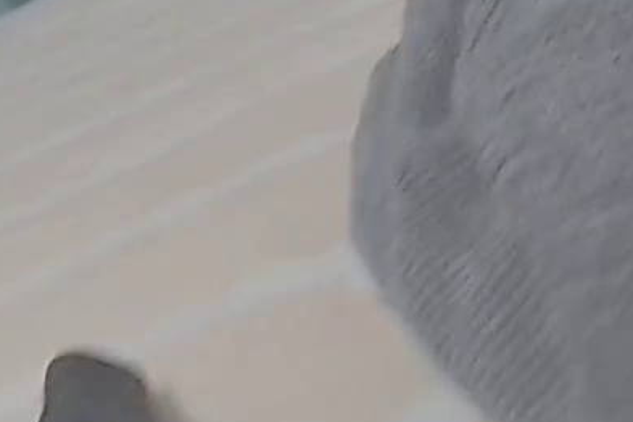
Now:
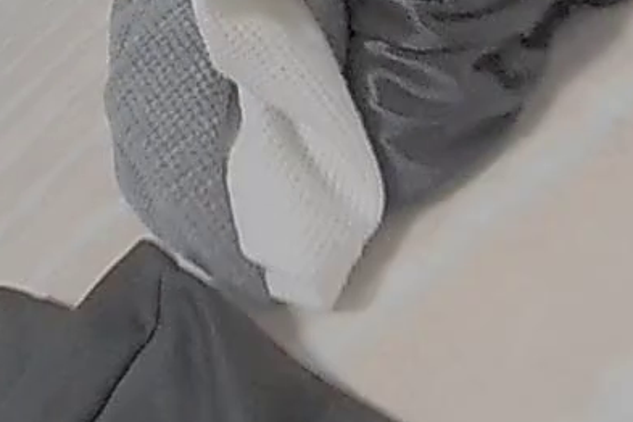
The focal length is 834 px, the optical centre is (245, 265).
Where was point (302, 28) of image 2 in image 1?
out of view
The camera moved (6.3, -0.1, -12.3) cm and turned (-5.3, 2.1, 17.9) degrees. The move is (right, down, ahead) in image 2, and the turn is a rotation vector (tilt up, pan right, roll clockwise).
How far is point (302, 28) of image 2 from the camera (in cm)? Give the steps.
Match in image 1: out of view, so can't triangulate
Depth ≈ 22.0 cm
